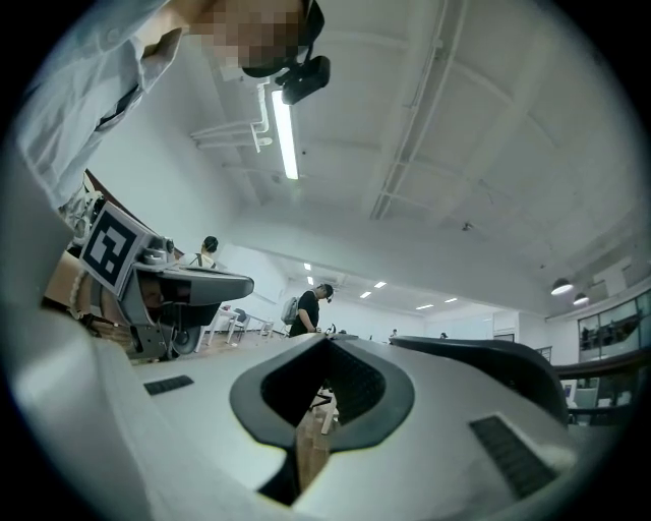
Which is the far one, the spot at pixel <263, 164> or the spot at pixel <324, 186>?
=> the spot at pixel <324, 186>
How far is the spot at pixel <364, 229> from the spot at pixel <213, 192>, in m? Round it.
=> 3.0 metres
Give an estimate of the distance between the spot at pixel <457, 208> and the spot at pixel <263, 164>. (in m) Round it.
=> 3.6 metres
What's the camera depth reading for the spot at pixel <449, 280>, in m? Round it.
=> 2.6 metres
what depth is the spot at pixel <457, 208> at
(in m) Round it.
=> 2.3 metres
